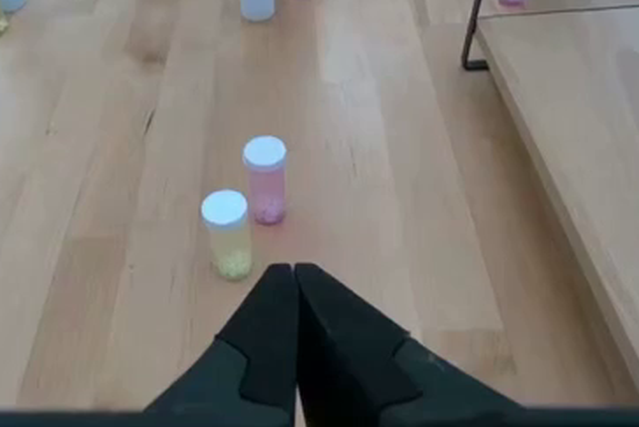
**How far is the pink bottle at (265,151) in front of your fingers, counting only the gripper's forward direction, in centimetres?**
25

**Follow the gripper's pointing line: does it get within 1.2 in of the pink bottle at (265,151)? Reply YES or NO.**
NO

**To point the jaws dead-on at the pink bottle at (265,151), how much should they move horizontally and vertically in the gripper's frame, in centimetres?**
right: 1, then down: 5

